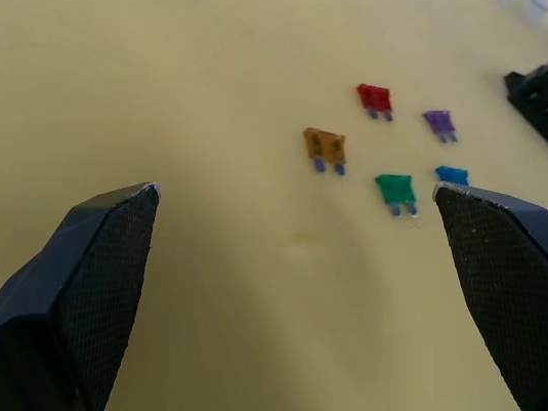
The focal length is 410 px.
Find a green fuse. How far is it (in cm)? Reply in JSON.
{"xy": [394, 186], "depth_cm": 17.3}
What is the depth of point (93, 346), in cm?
6.5
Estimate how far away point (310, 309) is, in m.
0.123
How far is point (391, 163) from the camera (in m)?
0.183
